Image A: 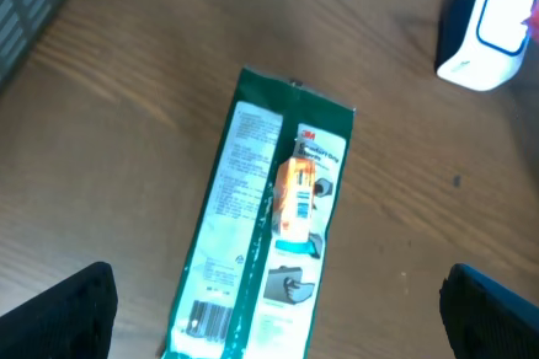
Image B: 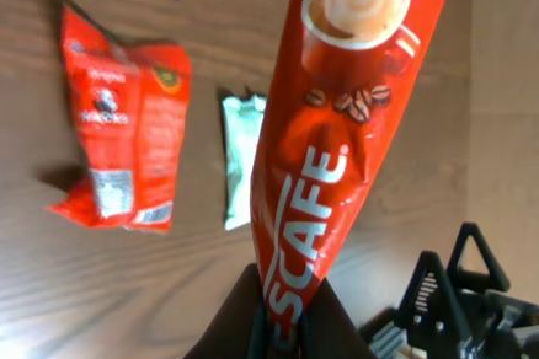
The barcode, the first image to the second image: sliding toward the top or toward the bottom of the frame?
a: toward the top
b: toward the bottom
a
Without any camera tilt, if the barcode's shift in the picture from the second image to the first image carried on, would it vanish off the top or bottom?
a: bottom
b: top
a
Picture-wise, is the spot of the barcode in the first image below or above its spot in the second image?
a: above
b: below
b
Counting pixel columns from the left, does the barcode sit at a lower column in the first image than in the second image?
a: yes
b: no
b
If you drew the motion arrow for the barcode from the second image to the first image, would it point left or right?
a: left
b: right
b
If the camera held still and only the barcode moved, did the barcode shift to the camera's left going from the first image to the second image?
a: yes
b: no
a
